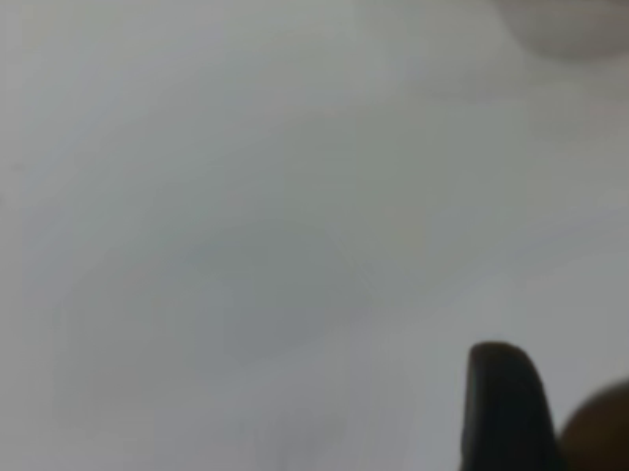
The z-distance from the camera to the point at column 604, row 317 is thirty-eight centimetres.
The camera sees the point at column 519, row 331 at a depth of thirty-eight centimetres.
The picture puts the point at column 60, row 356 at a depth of thirty-nine centimetres.
